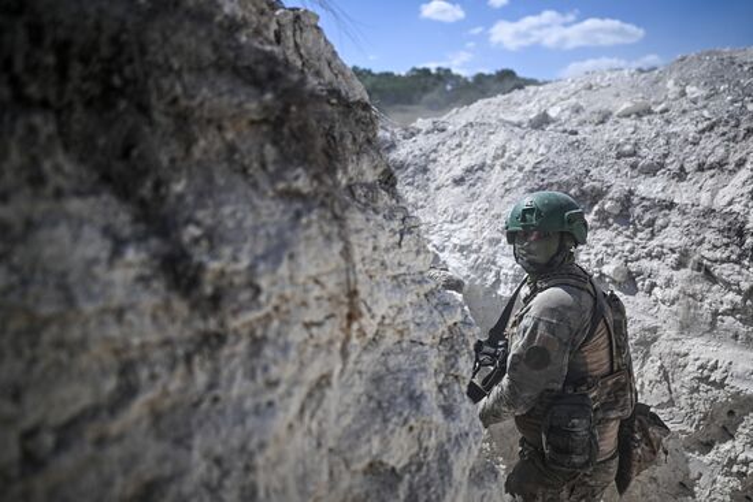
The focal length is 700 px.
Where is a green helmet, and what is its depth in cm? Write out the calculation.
Position in the image: (546, 215)
Edge pixels: (509, 214), (585, 218)
Size in the image = √((585 − 509)² + (218 − 214)²) = 76 px
Actual size ≈ 25.3 cm
Distance = focal length × actual size / size in the image = 700 × 25.3 / 76 = 233.0 cm
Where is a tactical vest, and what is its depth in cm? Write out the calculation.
Position in the image: (592, 364)
Edge pixels: (582, 268), (598, 458)
Size in the image = √((598 − 582)² + (458 − 268)²) = 191 px
Actual size ≈ 62.2 cm
Distance = focal length × actual size / size in the image = 700 × 62.2 / 191 = 228.0 cm
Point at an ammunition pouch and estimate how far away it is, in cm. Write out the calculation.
Position in the image: (638, 445)
Edge pixels: (620, 494), (649, 406)
Size in the image = √((649 − 620)² + (494 − 406)²) = 93 px
Actual size ≈ 31.0 cm
Distance = focal length × actual size / size in the image = 700 × 31.0 / 93 = 233.3 cm
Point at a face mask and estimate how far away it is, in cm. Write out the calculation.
Position in the image: (535, 249)
Edge pixels: (515, 257), (559, 238)
Size in the image = √((559 − 515)² + (257 − 238)²) = 48 px
Actual size ≈ 16.3 cm
Distance = focal length × actual size / size in the image = 700 × 16.3 / 48 = 237.7 cm
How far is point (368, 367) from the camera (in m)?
1.48
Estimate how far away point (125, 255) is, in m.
1.22
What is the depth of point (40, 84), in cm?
121.2
